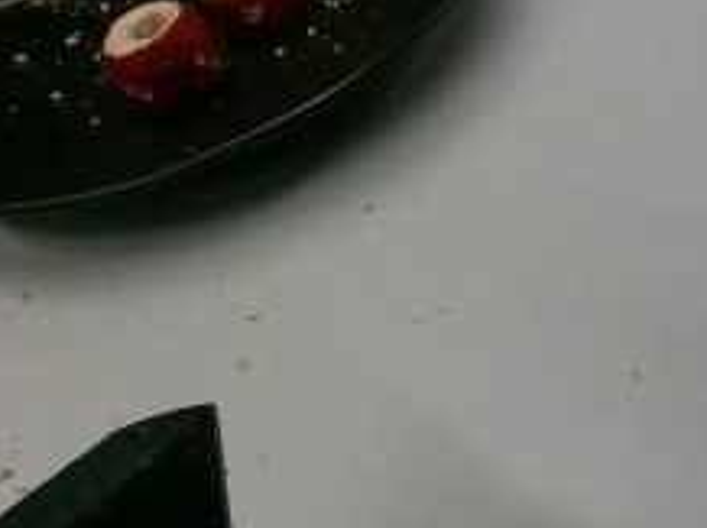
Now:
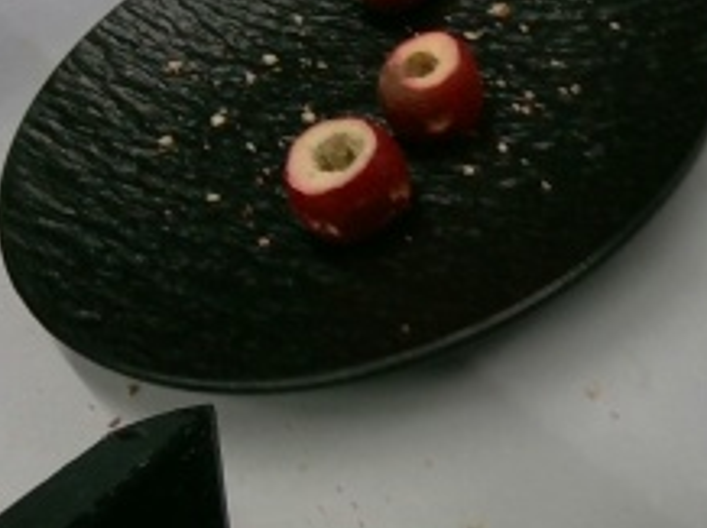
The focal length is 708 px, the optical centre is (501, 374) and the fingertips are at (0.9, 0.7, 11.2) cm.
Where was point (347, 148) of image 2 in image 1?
[159, 24]
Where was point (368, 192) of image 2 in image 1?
[173, 55]
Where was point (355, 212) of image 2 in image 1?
[163, 74]
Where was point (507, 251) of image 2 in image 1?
[299, 91]
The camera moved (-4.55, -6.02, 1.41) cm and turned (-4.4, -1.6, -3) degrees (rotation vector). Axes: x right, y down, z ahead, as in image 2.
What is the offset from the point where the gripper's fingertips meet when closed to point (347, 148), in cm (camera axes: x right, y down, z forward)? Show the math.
In image 1: (159, 24)
Lens distortion: small
Corrected for the turn = (159, 24) rotated by (4.4, 1.6, 3) degrees = (190, -59)
Parallax in y = -59 - 148 = -207 px
Pixels from centre = -59 - 374 = -433 px
Depth = (focal length * move down - pixels from centre * move ahead) / parallax = (708 * (-6.02) - (-433) * 1.41) / (-207) = (-4262.16 - (-610.53)) / (-207) = -3651.63 / (-207) = 17.6 cm
Right of the camera = (x - centre x) * depth / focal length = (347 - 501) * 17.6 / 708 = -3.8 cm
Down from the camera = (y - centre y) * depth / focal length = (148 - 374) * 17.6 / 708 = -5.6 cm
From the fingertips = (right, down, depth) - fingertips = (-3.8, -5.6, 17.6) - (0.9, 0.7, 11.2) = (-4.7, -6.3, 6.4) cm
Between the fingers? no
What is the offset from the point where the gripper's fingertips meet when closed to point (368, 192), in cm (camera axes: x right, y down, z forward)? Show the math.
In image 1: (173, 55)
Lens distortion: small
Corrected for the turn = (173, 55) rotated by (4.4, 1.6, 3) degrees = (203, -25)
Parallax in y = -25 - 192 = -217 px
Pixels from centre = -25 - 374 = -399 px
Depth = (focal length * move down - pixels from centre * move ahead) / parallax = (708 * (-6.02) - (-399) * 1.41) / (-217) = (-4262.16 - (-562.59)) / (-217) = -3699.57 / (-217) = 17.0 cm
Right of the camera = (x - centre x) * depth / focal length = (368 - 501) * 17.0 / 708 = -3.2 cm
Down from the camera = (y - centre y) * depth / focal length = (192 - 374) * 17.0 / 708 = -4.4 cm
From the fingertips = (right, down, depth) - fingertips = (-3.2, -4.4, 17.0) - (0.9, 0.7, 11.2) = (-4.1, -5.1, 5.8) cm
Between the fingers? no
